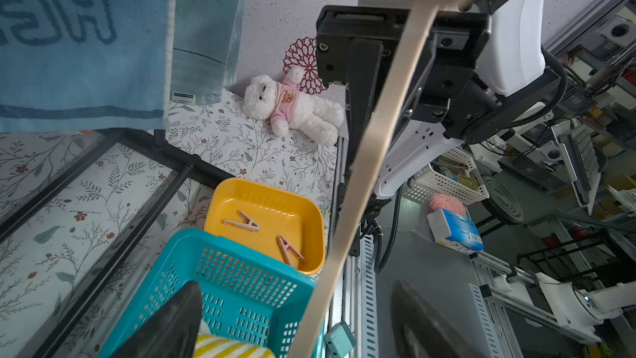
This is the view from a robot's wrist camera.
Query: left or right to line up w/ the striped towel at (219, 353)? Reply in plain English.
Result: It's left for the striped towel.
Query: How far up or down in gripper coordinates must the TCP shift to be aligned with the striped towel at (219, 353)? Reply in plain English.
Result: Shift 253 mm down.
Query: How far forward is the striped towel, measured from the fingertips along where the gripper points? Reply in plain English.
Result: About 98 mm.
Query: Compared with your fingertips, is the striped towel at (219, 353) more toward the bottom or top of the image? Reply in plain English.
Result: The striped towel at (219, 353) is closer to the bottom edge than the fingertips.
